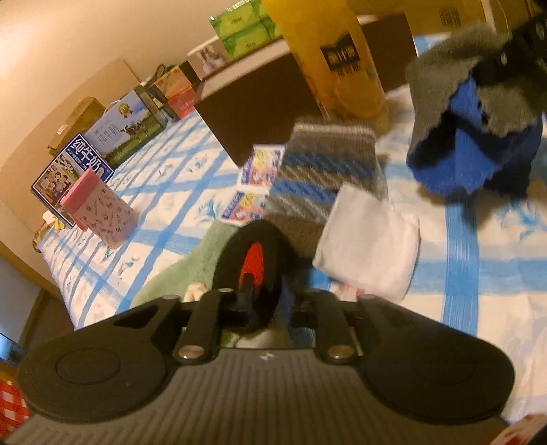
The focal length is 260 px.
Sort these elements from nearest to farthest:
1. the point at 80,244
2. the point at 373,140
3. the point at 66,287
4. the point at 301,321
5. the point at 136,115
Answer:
the point at 301,321 < the point at 373,140 < the point at 66,287 < the point at 80,244 < the point at 136,115

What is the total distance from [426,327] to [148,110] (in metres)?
0.96

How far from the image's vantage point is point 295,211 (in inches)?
8.03

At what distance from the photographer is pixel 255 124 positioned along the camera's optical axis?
12.98 inches

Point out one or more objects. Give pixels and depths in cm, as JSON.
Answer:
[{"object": "striped cloth", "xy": [321, 164], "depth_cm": 21.5}]

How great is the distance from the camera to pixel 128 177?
66.7cm

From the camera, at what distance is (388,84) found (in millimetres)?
315

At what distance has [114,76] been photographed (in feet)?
4.67

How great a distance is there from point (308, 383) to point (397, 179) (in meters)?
0.22

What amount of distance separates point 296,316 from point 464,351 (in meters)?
0.07

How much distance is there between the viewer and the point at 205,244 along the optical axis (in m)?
0.23

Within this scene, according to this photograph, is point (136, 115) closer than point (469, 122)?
No

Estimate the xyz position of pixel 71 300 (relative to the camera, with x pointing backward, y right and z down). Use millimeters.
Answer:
(-383, -392, 167)

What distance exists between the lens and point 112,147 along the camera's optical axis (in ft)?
2.70

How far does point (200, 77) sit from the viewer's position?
0.71m

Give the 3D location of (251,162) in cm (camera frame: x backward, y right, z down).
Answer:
(-27.3, -1.6, -5.9)

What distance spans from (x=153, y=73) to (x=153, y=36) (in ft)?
1.05

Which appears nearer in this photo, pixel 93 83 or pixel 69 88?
pixel 69 88
